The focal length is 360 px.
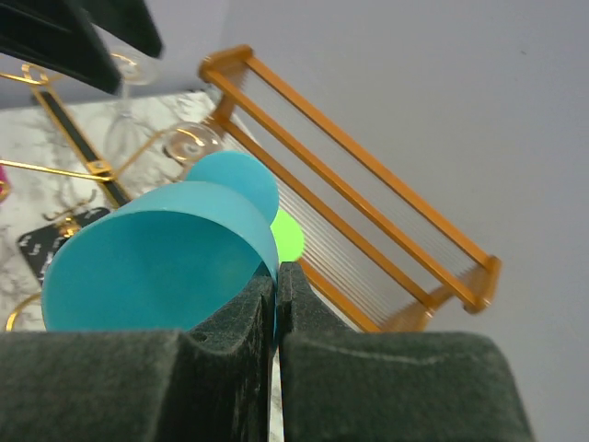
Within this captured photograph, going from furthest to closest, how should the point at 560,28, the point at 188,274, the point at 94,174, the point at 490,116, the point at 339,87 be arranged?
the point at 339,87 → the point at 490,116 → the point at 560,28 → the point at 94,174 → the point at 188,274

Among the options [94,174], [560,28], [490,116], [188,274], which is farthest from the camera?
[490,116]

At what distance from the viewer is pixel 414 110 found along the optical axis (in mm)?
572

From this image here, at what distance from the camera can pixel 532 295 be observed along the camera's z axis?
523 millimetres

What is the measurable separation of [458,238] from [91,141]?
0.687m

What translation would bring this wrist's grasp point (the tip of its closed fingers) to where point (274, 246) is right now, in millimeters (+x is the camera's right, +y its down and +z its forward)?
(-2, -8, 3)

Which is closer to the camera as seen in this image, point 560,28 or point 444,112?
point 560,28

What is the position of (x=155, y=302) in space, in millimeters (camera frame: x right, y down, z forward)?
(-64, 36, 164)

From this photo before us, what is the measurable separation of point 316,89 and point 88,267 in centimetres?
64.7

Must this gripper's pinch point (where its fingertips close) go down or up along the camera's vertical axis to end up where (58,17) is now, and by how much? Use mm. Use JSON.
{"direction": "up", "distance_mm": 129}

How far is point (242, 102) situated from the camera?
0.488 metres

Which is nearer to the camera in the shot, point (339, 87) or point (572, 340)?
point (572, 340)

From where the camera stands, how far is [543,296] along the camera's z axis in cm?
51.4

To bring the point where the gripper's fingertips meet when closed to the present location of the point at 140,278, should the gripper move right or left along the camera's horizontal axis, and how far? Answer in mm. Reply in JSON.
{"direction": "left", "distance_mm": 62}

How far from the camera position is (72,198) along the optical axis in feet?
2.055

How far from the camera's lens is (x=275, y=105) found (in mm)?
550

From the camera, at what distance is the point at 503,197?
513 mm

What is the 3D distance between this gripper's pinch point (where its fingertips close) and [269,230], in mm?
20

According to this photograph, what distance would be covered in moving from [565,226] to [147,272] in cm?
51.9

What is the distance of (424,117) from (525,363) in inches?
16.37

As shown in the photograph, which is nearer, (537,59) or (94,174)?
(94,174)

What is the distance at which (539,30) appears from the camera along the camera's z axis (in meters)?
0.428

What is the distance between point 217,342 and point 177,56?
35.90 inches

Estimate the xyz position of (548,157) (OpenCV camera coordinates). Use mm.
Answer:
(324, -83, 459)

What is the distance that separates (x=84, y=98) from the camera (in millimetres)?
768

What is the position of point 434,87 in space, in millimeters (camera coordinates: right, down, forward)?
(207, -201, 538)
